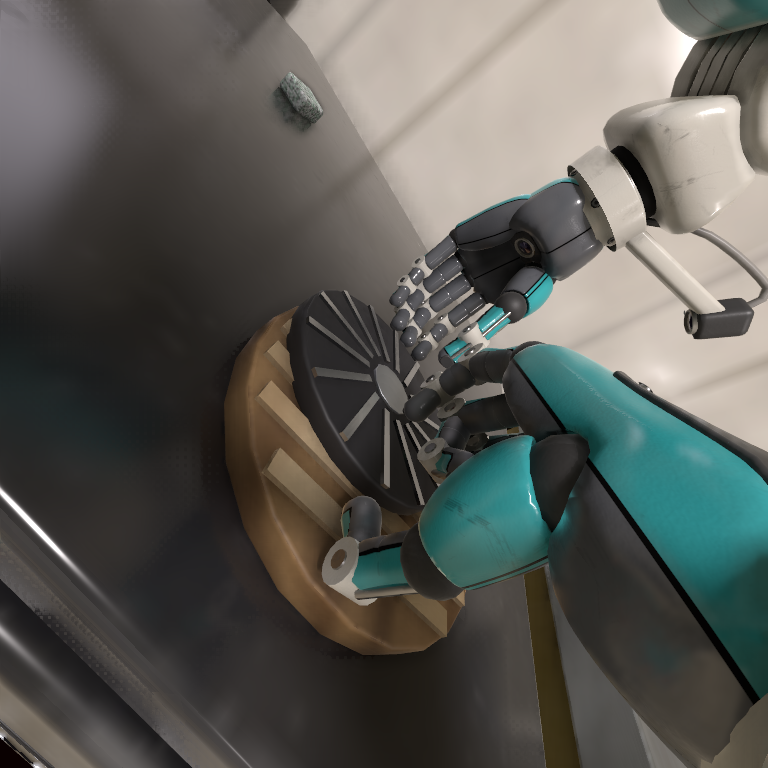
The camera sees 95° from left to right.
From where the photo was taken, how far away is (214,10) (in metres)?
0.249

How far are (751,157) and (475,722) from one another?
8.82 inches

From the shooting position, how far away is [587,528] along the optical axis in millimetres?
45

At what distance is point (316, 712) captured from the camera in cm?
8.3

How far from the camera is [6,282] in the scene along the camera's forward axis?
0.232 ft

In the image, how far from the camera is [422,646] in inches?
4.17

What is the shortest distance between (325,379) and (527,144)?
0.591 metres

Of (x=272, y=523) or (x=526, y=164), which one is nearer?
(x=272, y=523)

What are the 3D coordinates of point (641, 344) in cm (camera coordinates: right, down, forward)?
(42.8, -6.6, 57.8)

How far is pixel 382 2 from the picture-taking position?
50.5 cm

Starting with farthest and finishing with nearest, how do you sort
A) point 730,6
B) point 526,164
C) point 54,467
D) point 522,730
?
1. point 526,164
2. point 522,730
3. point 730,6
4. point 54,467

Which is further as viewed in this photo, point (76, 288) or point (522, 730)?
point (522, 730)

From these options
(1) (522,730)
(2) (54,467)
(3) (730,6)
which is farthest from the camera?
(1) (522,730)

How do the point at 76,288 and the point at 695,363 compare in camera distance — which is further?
the point at 695,363

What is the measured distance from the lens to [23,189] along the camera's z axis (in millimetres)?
82

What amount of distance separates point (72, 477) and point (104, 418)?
1.4 cm

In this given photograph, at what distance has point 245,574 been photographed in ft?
0.274

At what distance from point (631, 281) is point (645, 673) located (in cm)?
65.7

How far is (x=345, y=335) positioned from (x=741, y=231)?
0.662 m

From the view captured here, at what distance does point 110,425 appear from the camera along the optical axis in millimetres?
74

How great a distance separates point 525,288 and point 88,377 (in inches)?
6.38

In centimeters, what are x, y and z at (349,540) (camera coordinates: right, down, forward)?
(-0.8, 3.7, 8.2)

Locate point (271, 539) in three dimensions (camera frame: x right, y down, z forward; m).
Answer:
(-0.027, 0.038, 0.085)
